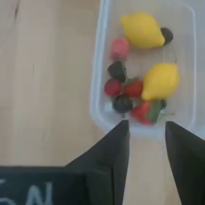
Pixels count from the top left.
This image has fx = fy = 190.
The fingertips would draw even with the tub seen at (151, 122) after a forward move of 5 in.
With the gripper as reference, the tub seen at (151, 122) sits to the right.
